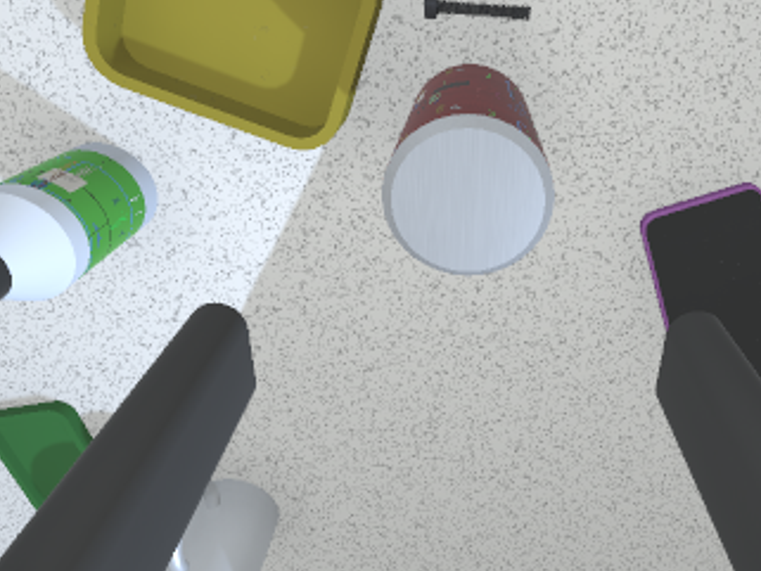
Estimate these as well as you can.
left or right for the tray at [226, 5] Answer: Pretty sure it's left.
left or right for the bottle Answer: Pretty sure it's left.
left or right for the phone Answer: Pretty sure it's right.
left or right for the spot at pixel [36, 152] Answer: Pretty sure it's left.
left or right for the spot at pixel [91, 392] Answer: Pretty sure it's left.
